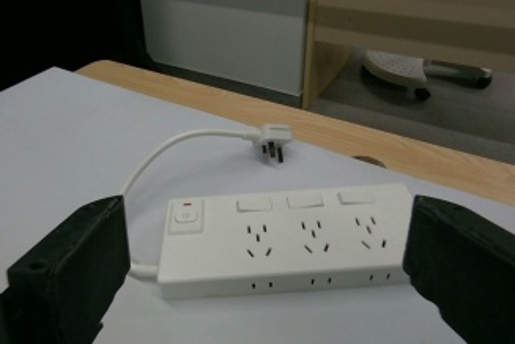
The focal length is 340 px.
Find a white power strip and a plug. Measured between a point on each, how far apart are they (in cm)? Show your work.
White power strip: at (274, 242), depth ≈ 26.6 cm
Plug: at (274, 138), depth ≈ 35.6 cm
Difference in the image plane ≈ 9.5 cm
Depth difference = 35.6 − 26.6 = 9.0 cm
Distance = √(difference in the image plane² + depth difference²) = √(9.5² + 9.0²) = 13.1 cm
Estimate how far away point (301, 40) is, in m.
1.44
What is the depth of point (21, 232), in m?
0.32
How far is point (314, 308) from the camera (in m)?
0.25
